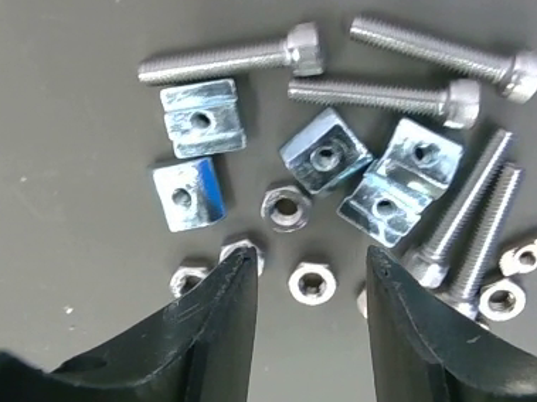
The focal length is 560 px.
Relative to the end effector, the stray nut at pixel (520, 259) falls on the right.
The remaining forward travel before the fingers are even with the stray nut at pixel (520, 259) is 0.6 centimetres.
